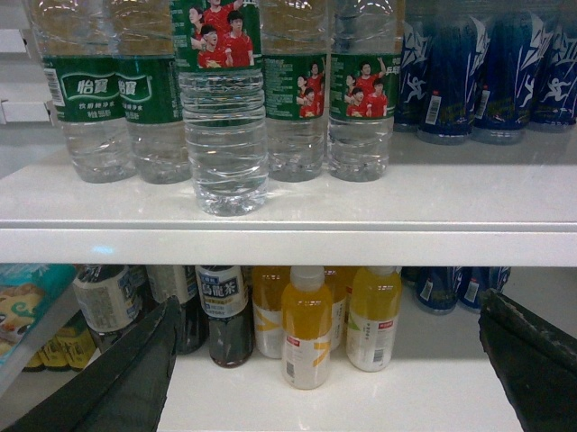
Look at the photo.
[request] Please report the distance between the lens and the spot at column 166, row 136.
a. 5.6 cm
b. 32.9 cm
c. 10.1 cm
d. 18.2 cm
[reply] b
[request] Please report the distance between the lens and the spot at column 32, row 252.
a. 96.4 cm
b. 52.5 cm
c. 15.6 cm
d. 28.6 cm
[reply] d
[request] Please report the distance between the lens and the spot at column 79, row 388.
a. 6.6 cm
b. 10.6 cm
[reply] a
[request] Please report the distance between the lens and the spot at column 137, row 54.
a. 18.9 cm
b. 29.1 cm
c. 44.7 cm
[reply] b
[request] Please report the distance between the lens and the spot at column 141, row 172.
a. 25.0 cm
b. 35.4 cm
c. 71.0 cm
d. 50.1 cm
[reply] b
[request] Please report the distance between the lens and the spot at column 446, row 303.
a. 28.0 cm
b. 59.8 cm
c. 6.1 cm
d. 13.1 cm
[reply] b
